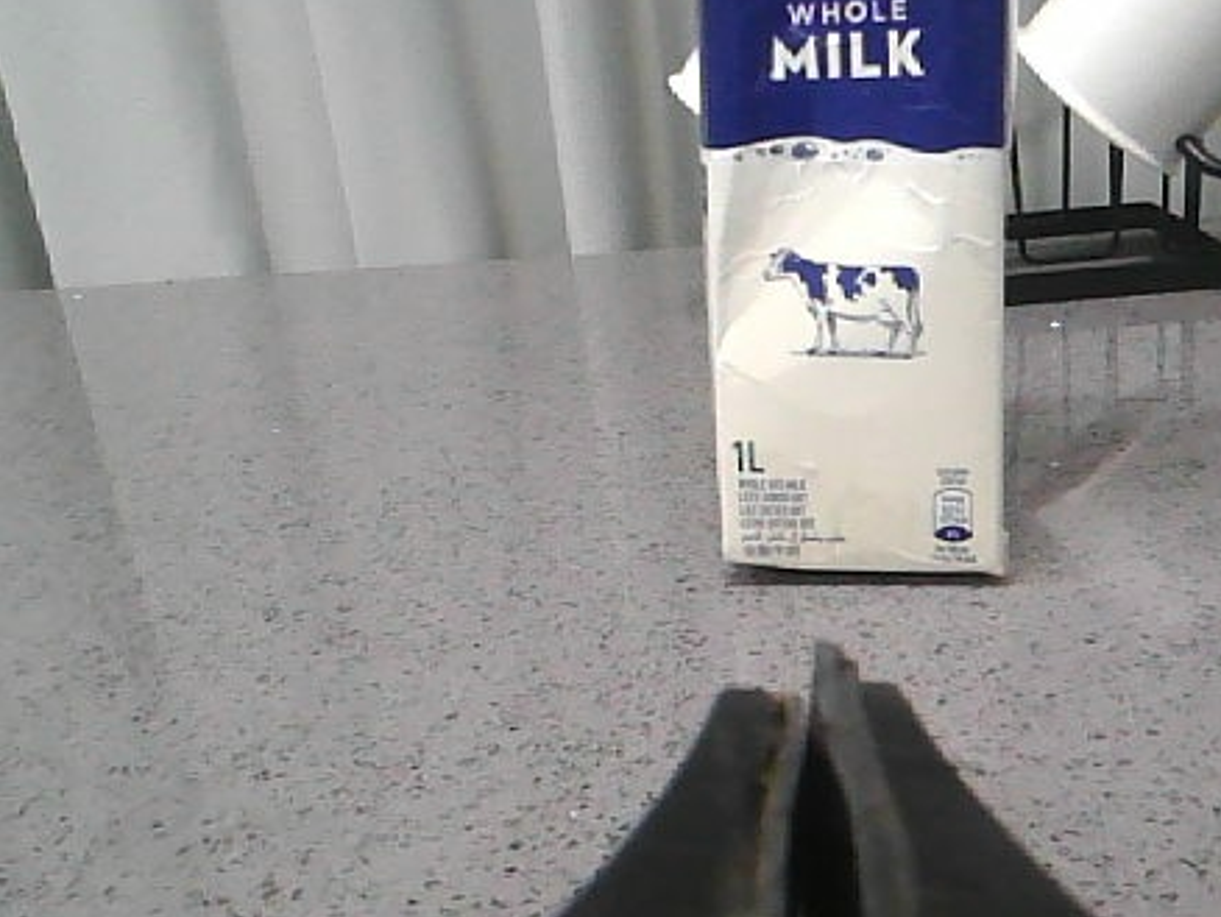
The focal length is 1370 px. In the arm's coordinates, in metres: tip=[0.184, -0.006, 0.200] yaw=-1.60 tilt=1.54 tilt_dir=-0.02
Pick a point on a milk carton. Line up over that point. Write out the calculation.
Milk carton: pixel (857, 218)
Going straight down, the gripper lands: below the picture
Gap right in the picture ~ 0.015 m
Gap up in the picture ~ 0.228 m
Picture right, in the arm's axes = (cos(yaw), sin(yaw)) = (cos(-1.60), sin(-1.60)) = (-0.029, -1.000)
Picture up, in the arm's axes = (-sin(yaw), cos(yaw)) = (1.000, -0.029)
Move = gap right * picture right + gap up * picture up = 0.015 * (-0.029, -1.000) + 0.228 * (1.000, -0.029) = (0.228, -0.022) m
Goal = tip + move = (0.184, -0.006) + (0.228, -0.022) = (0.412, -0.028) m
Length of the move = sqrt(0.228**2 + (-0.022)**2) = 0.229 m
Lined up before moving (within 0.02 m)? 0.229 >= 0.02, so no
